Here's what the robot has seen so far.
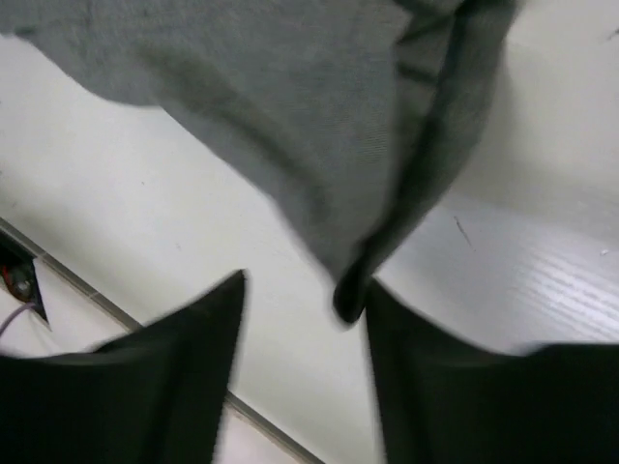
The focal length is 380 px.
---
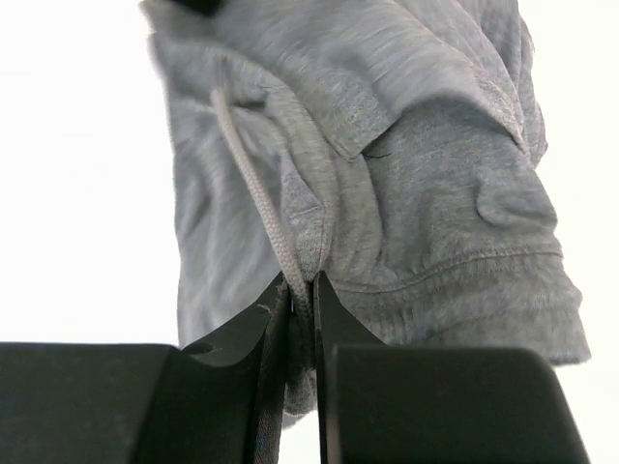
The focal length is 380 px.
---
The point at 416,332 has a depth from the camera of 6.0 in.
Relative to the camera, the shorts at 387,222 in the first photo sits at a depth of 7.6 in.
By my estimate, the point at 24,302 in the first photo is 19.7 in from the camera.
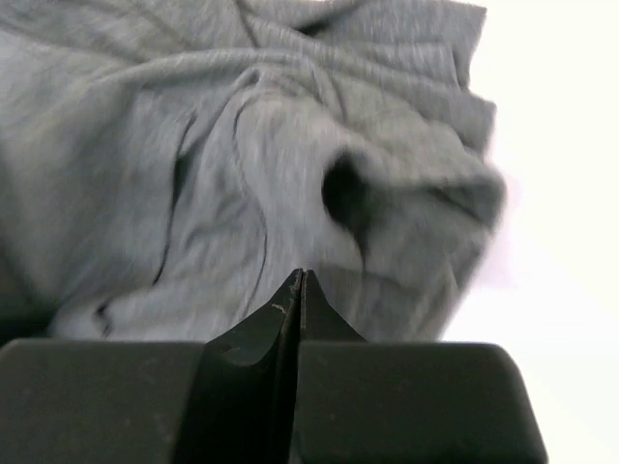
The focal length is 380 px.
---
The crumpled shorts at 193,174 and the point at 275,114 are 1.8 in apart.
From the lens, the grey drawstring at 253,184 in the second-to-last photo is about 5.7 in away.
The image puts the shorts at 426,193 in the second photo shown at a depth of 6.6 in.
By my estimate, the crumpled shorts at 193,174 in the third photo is 6.4 in from the camera.
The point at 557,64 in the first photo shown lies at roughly 5.7 in from the camera.
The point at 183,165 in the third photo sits 6.4 in from the camera.
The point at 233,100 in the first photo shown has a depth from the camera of 8.7 in.
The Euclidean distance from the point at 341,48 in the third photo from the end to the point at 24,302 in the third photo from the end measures 21.5 in.
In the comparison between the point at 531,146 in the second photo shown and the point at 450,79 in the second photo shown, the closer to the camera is the point at 450,79 in the second photo shown.
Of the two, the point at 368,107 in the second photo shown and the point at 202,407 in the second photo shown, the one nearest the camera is the point at 202,407 in the second photo shown.
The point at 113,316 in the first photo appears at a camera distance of 15.6 in.
